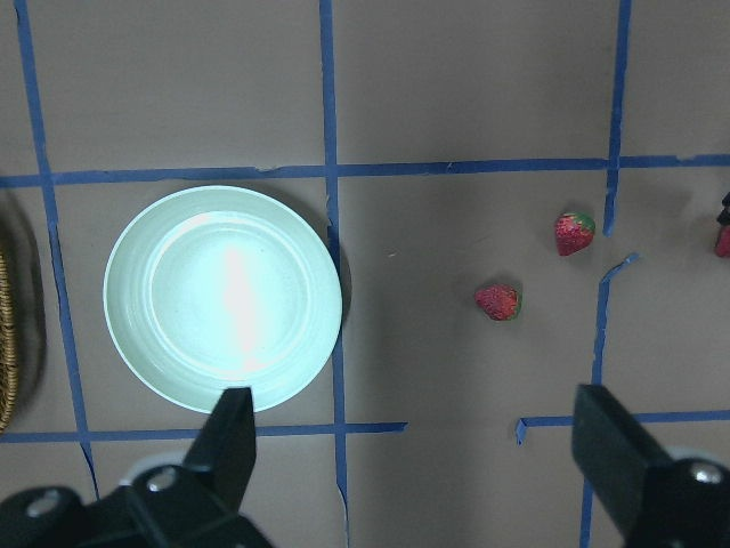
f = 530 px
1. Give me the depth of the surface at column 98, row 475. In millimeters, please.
Roughly 493mm from the viewpoint.
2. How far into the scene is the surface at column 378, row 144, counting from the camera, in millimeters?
Approximately 433mm.
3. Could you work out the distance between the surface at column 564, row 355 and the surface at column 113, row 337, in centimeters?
~38.6cm
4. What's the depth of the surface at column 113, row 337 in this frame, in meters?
Somewhere near 0.438m.
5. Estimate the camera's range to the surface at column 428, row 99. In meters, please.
The camera is 0.426m from the surface at column 428, row 99.
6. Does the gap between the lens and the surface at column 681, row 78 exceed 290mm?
Yes
